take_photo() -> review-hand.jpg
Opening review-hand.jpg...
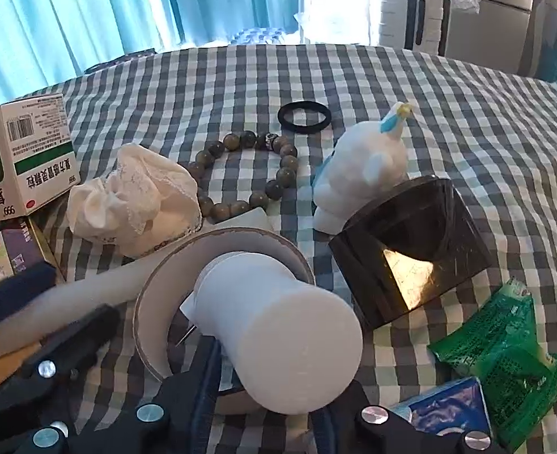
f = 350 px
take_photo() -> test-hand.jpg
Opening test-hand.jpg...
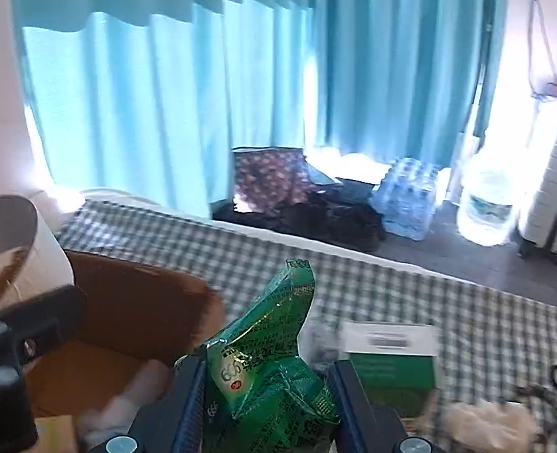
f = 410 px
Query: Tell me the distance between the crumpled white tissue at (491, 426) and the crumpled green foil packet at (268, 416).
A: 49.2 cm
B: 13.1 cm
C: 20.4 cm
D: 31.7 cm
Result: D
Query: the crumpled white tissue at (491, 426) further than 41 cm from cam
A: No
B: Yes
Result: A
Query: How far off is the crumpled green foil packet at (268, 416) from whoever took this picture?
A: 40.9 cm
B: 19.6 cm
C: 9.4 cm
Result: C
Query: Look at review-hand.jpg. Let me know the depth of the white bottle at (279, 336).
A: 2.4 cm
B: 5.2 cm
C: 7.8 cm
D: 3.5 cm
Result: C
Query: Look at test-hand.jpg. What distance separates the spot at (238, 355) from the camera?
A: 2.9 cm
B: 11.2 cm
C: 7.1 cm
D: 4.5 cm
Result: B
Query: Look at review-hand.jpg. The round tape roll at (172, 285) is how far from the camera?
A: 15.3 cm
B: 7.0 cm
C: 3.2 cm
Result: A
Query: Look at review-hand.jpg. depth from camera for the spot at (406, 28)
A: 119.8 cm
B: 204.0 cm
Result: A
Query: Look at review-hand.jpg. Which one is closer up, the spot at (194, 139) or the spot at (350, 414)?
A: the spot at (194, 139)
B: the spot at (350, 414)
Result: B
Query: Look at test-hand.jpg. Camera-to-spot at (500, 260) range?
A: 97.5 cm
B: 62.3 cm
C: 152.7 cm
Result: C
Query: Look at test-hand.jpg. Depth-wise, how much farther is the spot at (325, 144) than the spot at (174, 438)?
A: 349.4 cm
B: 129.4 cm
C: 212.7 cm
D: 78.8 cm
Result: C
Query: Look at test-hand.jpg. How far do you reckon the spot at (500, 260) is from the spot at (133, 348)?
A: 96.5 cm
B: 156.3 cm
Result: B
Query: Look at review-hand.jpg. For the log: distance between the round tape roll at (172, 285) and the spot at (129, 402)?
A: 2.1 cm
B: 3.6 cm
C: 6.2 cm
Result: C
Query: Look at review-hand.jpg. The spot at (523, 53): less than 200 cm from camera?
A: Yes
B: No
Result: A
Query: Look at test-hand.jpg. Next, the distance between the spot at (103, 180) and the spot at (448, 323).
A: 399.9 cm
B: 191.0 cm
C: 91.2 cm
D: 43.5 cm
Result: C
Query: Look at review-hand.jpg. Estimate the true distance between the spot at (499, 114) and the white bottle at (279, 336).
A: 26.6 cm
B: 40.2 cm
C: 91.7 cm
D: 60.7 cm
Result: A
